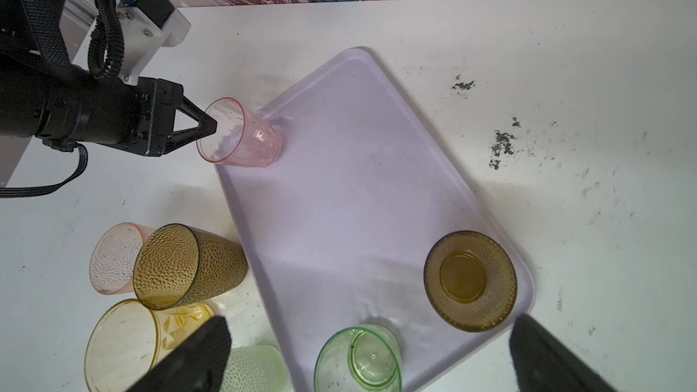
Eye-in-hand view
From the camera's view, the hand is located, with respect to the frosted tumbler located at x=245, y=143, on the right.
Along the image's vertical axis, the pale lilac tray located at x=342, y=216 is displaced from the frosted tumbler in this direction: down.
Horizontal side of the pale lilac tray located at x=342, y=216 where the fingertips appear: right
